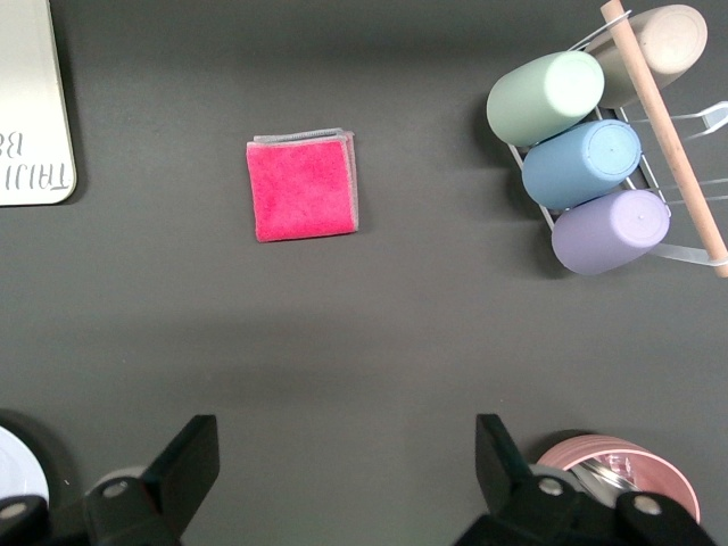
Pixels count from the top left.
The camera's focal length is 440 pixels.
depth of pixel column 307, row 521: 23.5 inches
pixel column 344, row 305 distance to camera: 21.6 inches
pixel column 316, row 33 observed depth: 19.5 inches
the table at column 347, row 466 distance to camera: 22.9 inches
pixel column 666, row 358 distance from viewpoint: 21.9 inches
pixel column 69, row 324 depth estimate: 21.8 inches
